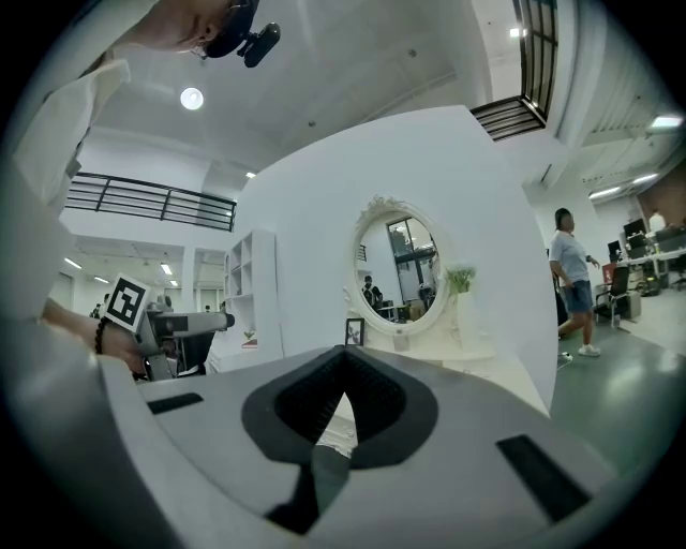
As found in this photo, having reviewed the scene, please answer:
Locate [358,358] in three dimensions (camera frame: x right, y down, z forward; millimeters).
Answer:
(8, 53, 88)

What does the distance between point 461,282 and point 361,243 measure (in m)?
0.585

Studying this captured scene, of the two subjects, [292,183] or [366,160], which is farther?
[292,183]

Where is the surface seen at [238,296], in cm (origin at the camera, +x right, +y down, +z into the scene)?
(-120.6, 30.7, 162.2)

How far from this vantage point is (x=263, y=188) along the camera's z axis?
2.208 metres

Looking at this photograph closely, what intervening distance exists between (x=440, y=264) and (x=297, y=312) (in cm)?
113.3

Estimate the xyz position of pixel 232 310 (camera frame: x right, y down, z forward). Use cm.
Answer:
(-144.8, 52.6, 179.2)

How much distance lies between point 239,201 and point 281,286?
9.773 feet

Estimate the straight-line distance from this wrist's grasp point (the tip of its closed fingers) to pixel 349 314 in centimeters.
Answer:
84.7

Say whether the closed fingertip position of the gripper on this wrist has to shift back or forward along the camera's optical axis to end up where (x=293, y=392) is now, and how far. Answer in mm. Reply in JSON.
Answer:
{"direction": "back", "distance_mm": 45}

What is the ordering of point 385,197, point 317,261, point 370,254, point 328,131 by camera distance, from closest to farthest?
point 385,197, point 370,254, point 317,261, point 328,131

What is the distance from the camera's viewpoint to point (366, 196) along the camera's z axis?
3.120ft

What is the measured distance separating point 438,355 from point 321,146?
1835 millimetres

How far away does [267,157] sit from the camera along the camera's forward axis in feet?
14.199

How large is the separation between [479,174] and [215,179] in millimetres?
6128

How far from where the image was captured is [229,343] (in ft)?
4.876

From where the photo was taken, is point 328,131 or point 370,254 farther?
point 328,131

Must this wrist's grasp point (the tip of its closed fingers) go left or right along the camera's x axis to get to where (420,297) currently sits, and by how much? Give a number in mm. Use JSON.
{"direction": "right", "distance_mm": 368}

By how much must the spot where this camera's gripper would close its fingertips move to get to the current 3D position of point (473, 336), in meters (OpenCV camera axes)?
(0.477, 0.194, 0.374)

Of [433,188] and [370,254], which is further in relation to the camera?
[370,254]

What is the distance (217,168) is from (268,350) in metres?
5.518

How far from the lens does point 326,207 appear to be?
1179 millimetres

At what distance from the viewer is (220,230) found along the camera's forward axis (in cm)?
307.6

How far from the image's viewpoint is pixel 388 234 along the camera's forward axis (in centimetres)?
86.2

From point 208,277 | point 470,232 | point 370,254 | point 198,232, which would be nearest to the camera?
point 470,232

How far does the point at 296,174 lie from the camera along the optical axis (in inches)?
61.54

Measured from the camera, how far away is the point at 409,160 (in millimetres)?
780
